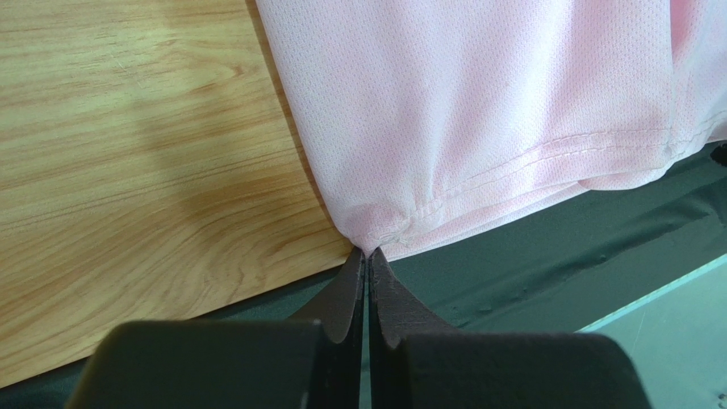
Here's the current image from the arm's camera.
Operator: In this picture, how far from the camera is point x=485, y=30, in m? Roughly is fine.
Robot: Around 0.12 meters.
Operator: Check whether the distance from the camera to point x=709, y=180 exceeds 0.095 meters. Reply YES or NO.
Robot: YES.
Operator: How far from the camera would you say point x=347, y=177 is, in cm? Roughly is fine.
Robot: Around 13 centimeters.
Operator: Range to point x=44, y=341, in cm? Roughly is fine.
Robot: Around 12 centimeters.
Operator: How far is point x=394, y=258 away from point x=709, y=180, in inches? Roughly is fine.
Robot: Around 9 inches.
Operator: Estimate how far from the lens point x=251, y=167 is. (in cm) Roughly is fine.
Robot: Around 12 centimeters.
